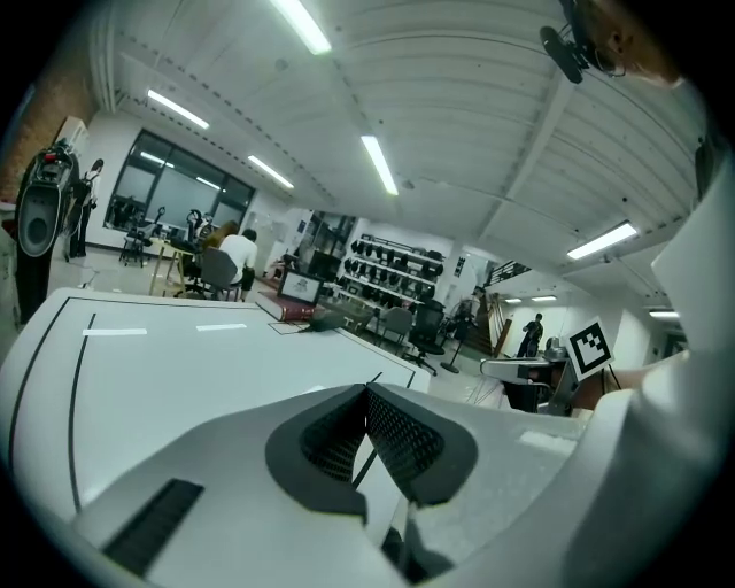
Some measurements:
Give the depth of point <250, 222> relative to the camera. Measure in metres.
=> About 4.016m.
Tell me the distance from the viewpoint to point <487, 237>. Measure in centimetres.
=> It's about 325.5cm away.
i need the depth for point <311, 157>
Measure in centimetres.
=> Close to 274.7cm.
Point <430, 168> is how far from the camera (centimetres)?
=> Its depth is about 213.3cm.
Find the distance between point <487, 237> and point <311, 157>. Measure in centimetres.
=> Looks like 398.8cm.
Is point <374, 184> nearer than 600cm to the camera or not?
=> Yes
